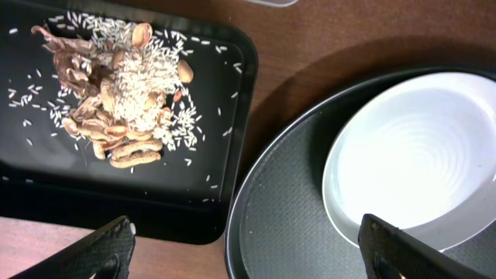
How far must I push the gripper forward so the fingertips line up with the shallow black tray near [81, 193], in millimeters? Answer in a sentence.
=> The shallow black tray near [81, 193] lies ahead of the gripper tips, along the gripper axis, by 132 mm.
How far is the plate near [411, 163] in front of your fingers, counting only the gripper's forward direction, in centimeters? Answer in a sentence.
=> The forward offset of the plate near [411, 163] from the gripper's fingertips along the gripper's axis is 14.3 cm.
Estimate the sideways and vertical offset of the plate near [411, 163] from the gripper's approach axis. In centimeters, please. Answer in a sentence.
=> The sideways and vertical offset from the gripper's axis to the plate near [411, 163] is 16.3 cm to the right and 5.9 cm down.
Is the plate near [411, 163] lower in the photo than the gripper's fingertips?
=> No.
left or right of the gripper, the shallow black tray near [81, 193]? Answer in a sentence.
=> To bring the tool in line with the shallow black tray near [81, 193], nudge it left.
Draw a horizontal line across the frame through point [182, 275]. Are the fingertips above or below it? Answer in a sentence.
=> In the frame, the fingertips are above point [182, 275].
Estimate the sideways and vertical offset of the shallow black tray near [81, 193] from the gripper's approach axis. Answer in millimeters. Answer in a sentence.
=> The sideways and vertical offset from the gripper's axis to the shallow black tray near [81, 193] is 169 mm to the left and 88 mm down.
